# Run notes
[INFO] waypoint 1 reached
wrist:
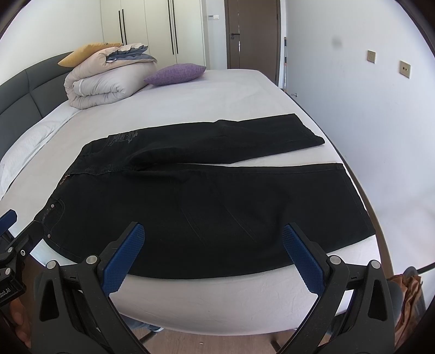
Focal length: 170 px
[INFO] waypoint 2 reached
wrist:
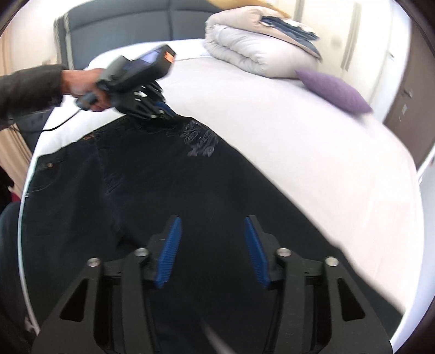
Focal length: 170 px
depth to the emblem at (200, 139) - 13.2 inches.
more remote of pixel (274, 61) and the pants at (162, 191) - Pixel (274, 61).
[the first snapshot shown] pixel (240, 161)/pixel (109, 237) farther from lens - Pixel (240, 161).
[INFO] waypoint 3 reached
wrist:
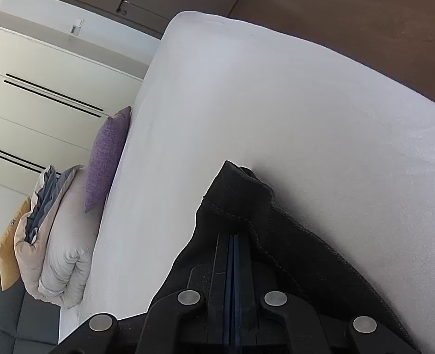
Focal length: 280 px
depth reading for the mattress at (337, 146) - 5.4 inches.
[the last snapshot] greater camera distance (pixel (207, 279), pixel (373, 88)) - Pixel (373, 88).
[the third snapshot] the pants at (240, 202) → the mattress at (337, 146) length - 2.3 inches.
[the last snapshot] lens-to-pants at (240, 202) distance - 5.2 inches.
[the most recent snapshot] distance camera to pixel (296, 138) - 6.6 inches.
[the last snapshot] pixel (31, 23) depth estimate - 87.0 inches.
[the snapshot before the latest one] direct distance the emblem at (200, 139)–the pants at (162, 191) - 5.5 inches.
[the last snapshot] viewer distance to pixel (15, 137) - 95.0 inches.
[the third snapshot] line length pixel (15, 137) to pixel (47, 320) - 73.4 inches.
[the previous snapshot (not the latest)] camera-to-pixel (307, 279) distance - 2.6 inches.
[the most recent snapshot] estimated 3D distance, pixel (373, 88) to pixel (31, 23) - 130.0 inches.
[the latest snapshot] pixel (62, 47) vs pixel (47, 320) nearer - Pixel (47, 320).
